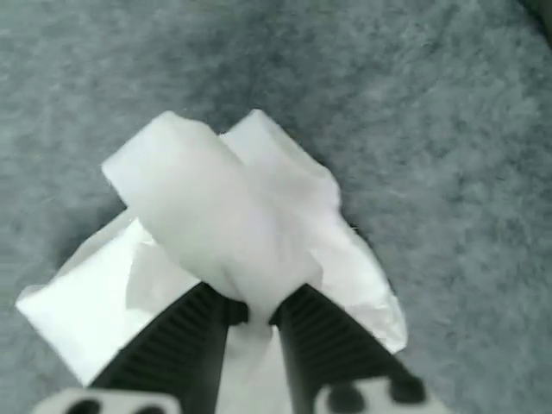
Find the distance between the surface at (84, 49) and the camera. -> 7.5 in
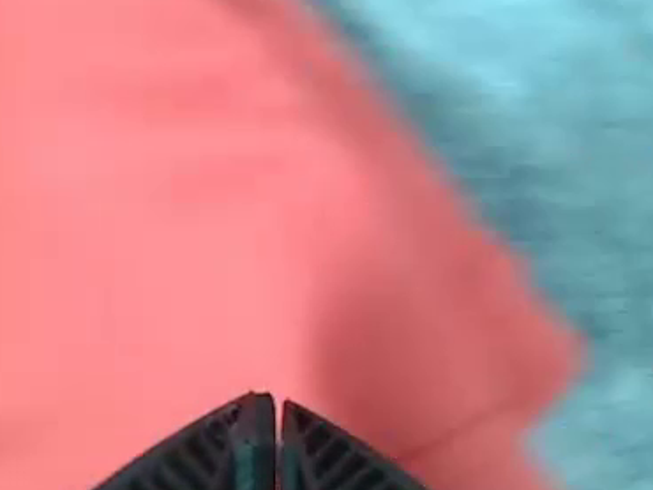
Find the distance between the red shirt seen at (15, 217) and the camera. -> 6.5 in
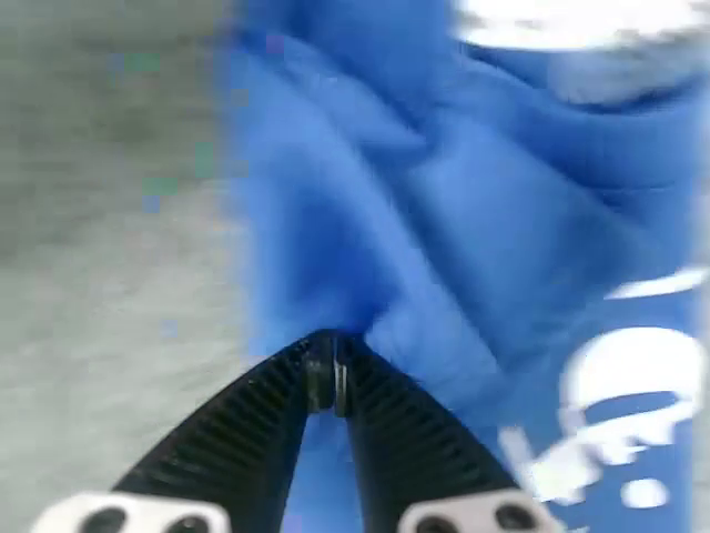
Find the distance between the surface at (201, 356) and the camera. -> 6.0 in
